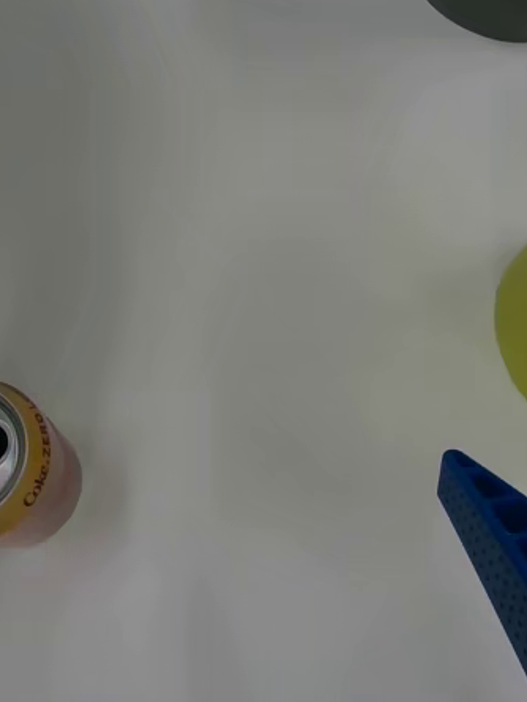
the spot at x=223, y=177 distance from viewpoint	42.3 centimeters
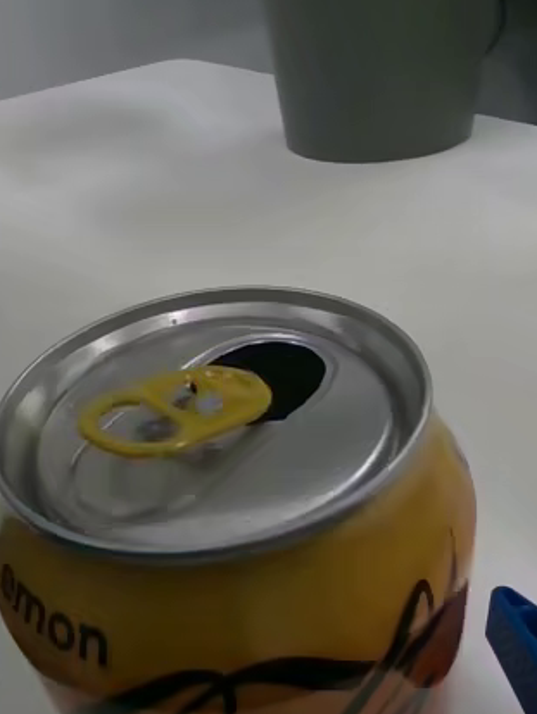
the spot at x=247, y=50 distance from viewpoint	197.0 centimeters
